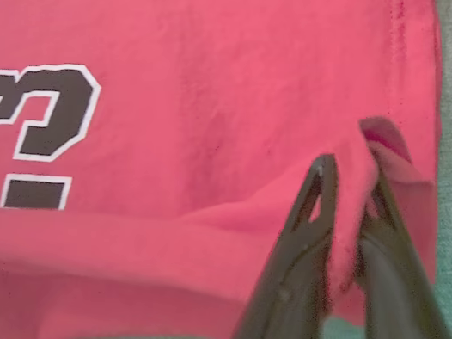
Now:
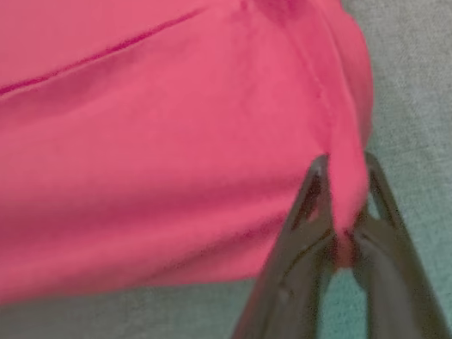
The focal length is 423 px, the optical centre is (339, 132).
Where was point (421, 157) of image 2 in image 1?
out of view
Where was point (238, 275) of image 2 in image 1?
out of view
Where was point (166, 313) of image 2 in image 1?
out of view
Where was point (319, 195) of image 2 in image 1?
on the gripper
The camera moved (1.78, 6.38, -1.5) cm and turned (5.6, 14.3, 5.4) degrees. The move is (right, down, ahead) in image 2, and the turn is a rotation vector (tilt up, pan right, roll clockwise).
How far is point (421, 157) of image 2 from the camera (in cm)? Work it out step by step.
Match in image 1: out of view, so can't triangulate
Depth by eye: about 14.4 cm
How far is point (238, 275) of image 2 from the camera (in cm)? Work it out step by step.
Match in image 1: out of view, so can't triangulate
Depth by eye: about 11.7 cm
